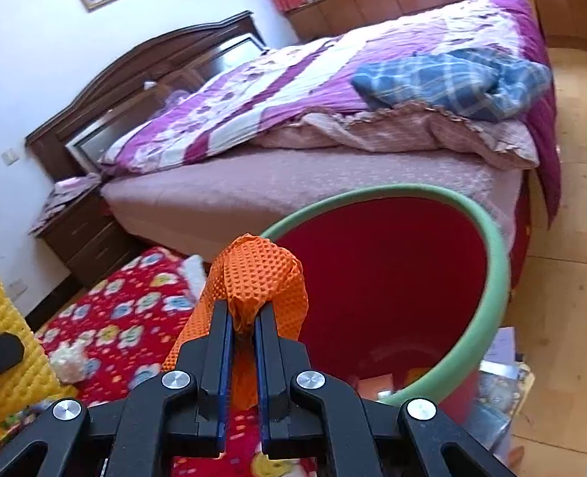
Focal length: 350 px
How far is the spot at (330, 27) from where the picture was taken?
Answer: 9.3 feet, roughly.
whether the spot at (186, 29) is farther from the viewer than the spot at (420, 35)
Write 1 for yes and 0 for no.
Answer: 1
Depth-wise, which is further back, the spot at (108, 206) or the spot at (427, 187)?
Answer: The spot at (108, 206) is the more distant one.
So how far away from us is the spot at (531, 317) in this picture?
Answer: 2.3 feet.
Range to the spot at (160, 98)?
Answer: Depth: 6.9 feet.
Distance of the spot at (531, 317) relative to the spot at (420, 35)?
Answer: 3.5 feet or so.
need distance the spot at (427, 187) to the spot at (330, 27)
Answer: approx 10.3 feet
